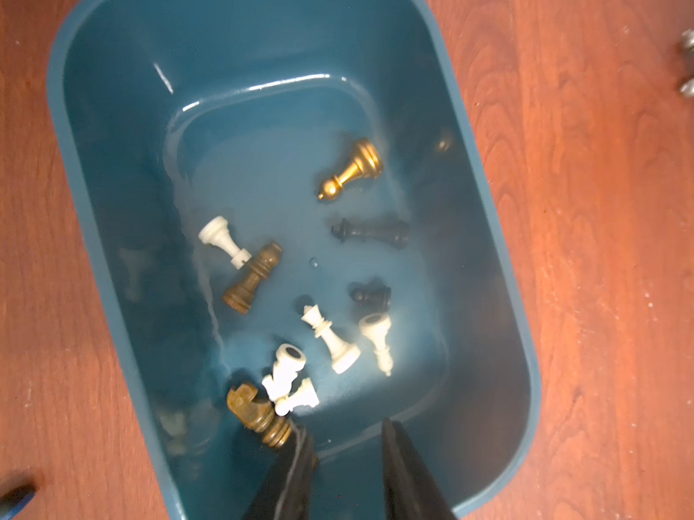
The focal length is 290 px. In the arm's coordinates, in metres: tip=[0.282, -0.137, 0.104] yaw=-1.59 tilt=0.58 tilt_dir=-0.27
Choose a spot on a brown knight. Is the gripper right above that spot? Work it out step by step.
Brown knight: at (255, 414)
Where the gripper would land: (329, 364)
Error right in the image ≈ -0.042 m
Error up in the image ≈ -0.022 m
Image right, in the arm's axes = (cos(yaw), sin(yaw)) = (cos(-1.59), sin(-1.59)) = (-0.019, -1.000)
Image up, in the arm's axes = (-sin(yaw), cos(yaw)) = (1.000, -0.019)
Move = error right × image right + error up × image up = -0.042 × (-0.019, -1.000) + (-0.022) × (1.000, -0.019) = (-0.021, 0.042) m
Goal = tip + move = (0.282, -0.137) + (-0.021, 0.042) = (0.261, -0.095) m
Length of the move = √((-0.021)² + 0.042²) = 0.047 m
Lined up (within 0.02 m)? 0.047 ≥ 0.02, so no
